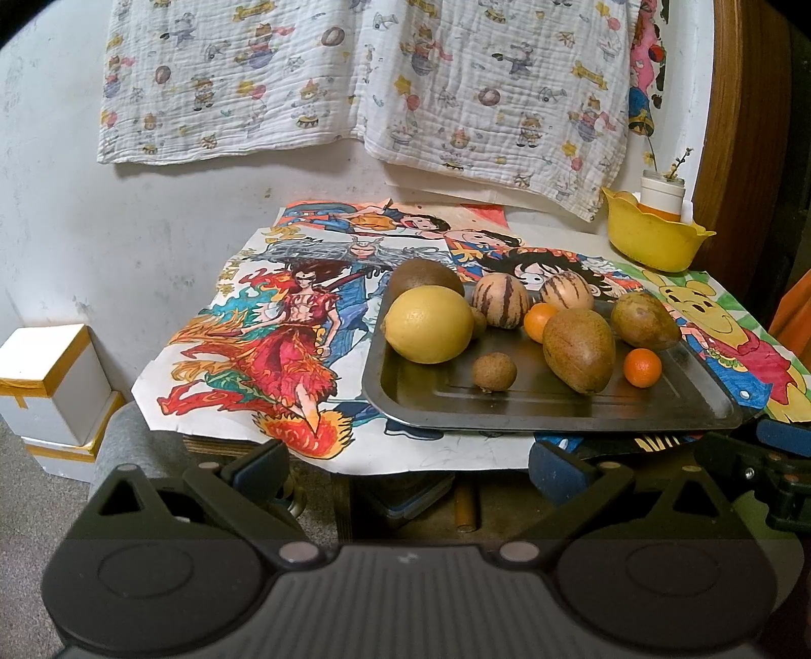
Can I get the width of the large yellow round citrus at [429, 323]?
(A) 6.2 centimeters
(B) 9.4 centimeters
A
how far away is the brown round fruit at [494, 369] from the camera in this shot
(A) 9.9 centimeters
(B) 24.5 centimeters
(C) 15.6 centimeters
B
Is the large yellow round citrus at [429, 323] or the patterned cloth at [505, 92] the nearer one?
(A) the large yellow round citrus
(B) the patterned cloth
A
